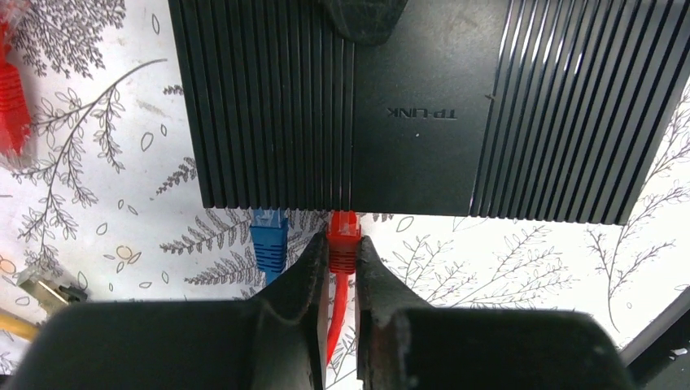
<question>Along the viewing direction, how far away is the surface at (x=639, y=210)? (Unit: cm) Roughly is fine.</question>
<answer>around 14 cm</answer>
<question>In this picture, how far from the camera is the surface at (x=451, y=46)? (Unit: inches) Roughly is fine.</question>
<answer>around 4 in</answer>
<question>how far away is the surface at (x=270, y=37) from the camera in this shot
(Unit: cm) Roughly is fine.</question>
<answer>around 9 cm</answer>
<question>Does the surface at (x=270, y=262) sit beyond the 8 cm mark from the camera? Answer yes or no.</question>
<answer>yes</answer>
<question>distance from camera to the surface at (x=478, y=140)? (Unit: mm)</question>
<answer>around 103 mm</answer>
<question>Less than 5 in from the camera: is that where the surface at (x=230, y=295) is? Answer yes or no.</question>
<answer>no</answer>
